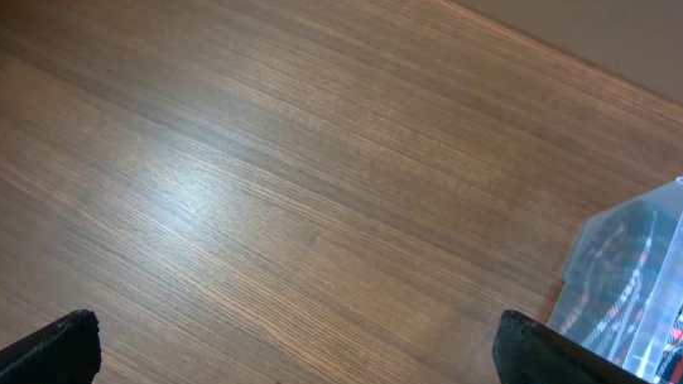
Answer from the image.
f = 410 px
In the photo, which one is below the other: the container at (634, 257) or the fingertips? the fingertips
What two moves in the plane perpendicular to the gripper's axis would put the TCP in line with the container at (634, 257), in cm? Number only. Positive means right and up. (22.4, -8.9)
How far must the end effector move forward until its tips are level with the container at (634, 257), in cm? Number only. 15.3
